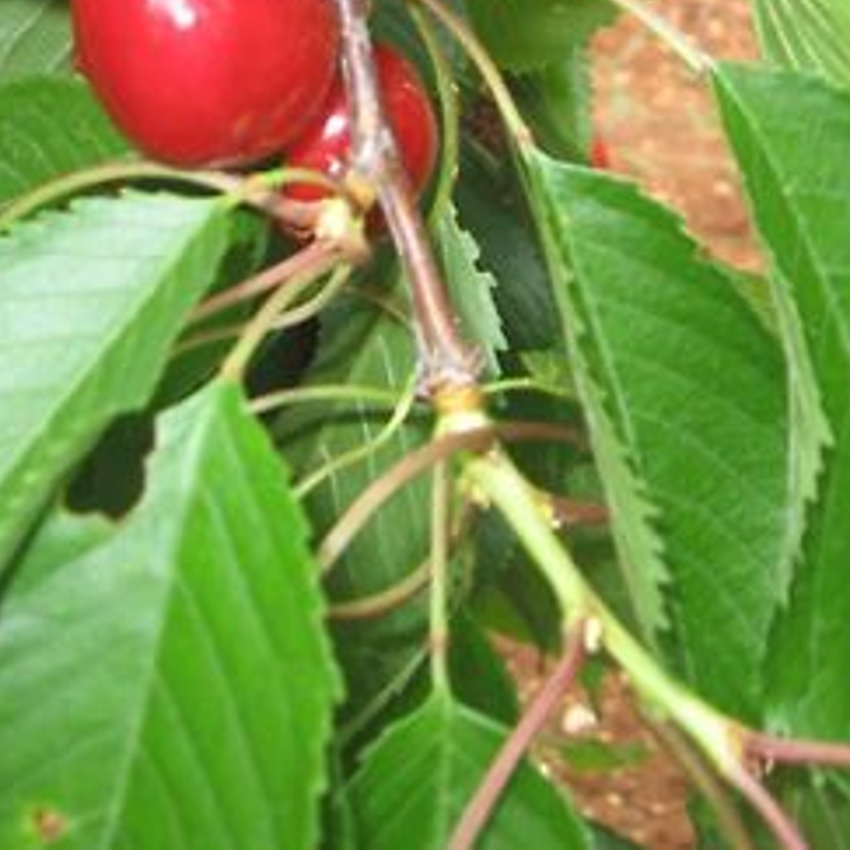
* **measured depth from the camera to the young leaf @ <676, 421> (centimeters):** 36
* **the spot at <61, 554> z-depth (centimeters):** 32
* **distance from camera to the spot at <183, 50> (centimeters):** 32
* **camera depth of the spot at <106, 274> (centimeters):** 33
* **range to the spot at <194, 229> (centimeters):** 33
